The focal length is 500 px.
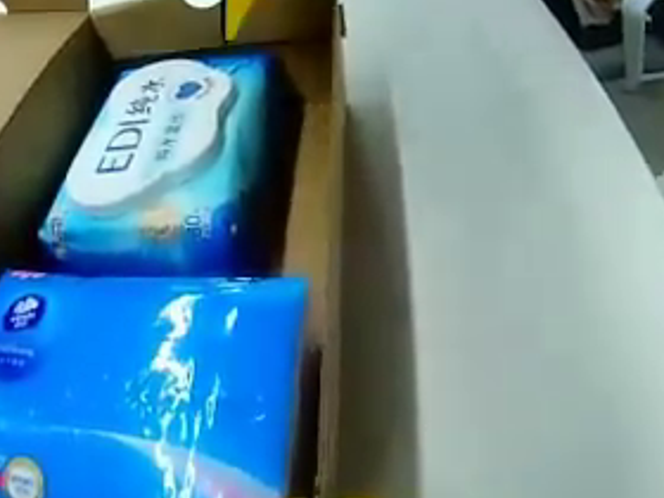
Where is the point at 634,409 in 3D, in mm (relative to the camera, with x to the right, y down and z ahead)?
(142, 71, 192)

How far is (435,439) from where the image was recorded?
19.1 centimetres

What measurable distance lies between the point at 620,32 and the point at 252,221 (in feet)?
3.058

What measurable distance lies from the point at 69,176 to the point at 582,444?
263 millimetres

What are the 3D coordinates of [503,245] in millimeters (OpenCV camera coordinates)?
(90, -3, 250)

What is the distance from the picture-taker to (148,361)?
5.95 inches

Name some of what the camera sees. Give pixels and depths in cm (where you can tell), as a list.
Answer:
- white table (489, 302): 23.0 cm
- dark blue soft tissue pack (138, 397): 14.3 cm
- open cardboard shoe box (318, 183)

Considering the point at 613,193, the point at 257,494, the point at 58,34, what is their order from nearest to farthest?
the point at 257,494, the point at 58,34, the point at 613,193

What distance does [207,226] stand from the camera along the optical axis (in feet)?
0.654

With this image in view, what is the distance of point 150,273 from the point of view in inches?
7.90

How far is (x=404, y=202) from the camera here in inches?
10.60

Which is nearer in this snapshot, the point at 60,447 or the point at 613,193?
the point at 60,447

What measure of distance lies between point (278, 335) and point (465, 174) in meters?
0.171

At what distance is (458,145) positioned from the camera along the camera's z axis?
11.65 inches

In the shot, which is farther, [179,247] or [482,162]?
[482,162]

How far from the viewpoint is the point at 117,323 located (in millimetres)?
159

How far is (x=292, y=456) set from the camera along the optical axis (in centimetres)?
13.9

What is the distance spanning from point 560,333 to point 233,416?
6.27 inches
